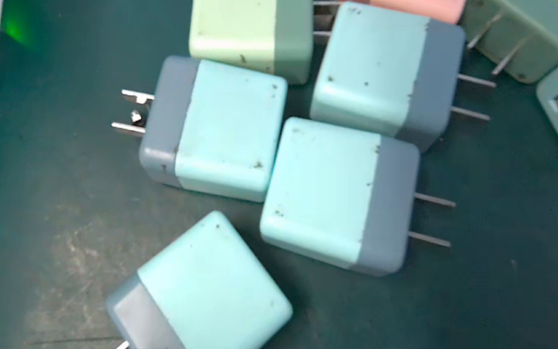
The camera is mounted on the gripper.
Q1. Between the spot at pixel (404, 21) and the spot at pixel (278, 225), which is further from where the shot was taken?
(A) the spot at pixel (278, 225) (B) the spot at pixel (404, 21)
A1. B

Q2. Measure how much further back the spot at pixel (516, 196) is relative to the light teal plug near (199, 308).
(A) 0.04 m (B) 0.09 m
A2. A

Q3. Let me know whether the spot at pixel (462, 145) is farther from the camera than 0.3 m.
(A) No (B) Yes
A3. A

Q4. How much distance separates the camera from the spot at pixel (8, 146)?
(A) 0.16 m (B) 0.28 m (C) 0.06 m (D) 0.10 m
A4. A

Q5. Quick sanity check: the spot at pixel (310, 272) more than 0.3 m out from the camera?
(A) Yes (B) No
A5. B

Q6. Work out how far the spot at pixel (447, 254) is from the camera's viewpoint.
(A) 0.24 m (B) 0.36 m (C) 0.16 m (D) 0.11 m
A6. C

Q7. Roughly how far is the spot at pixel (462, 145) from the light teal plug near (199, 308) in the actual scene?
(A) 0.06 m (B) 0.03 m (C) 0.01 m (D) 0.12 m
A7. D

